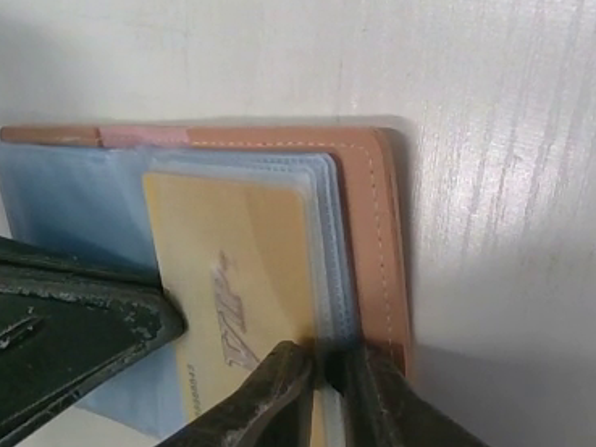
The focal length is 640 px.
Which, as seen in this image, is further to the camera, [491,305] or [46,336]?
[46,336]

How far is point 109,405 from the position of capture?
0.23 meters

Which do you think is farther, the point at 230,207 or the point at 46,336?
the point at 46,336

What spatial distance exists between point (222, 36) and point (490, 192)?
75mm

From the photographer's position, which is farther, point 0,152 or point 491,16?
point 0,152

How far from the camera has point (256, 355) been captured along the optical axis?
0.16m

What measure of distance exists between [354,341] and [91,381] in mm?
78

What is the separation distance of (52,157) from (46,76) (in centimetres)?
2.7

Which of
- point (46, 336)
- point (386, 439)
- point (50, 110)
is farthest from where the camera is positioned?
point (50, 110)

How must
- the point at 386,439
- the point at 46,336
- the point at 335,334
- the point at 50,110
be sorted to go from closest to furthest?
the point at 386,439
the point at 335,334
the point at 46,336
the point at 50,110

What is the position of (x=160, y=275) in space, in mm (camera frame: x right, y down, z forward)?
(-38, 15, 179)

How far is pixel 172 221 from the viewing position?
0.551ft

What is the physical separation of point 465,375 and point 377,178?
46 millimetres

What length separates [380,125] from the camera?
13.2cm

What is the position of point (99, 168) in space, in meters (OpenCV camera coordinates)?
(-0.056, -0.015, 0.185)

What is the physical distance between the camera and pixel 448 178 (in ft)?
0.41

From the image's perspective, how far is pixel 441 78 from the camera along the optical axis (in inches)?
4.77

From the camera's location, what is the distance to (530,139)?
113mm

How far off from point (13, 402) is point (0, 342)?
1.7 cm

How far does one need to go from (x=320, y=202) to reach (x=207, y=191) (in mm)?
33

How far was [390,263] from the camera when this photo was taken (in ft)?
0.45

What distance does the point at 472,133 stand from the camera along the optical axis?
120mm

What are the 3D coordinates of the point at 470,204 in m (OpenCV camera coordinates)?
(0.034, -0.004, 0.123)
